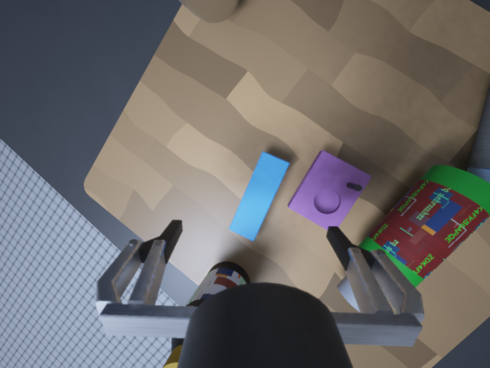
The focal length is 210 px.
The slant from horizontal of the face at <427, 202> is 51°.
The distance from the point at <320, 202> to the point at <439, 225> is 8.3 cm.
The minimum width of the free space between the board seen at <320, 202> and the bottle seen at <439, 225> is 2.2 cm.
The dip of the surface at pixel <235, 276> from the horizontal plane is 90°.
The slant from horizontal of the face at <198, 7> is 82°.
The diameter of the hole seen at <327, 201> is 2.3 cm.
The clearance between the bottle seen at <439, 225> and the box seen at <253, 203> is 8.4 cm.
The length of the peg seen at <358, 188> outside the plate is 2.3 cm.
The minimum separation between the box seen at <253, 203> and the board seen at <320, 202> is 1.5 cm.
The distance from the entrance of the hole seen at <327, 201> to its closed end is 0.6 cm.
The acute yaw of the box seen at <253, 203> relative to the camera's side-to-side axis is 66°.
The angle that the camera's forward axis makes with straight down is 11°.
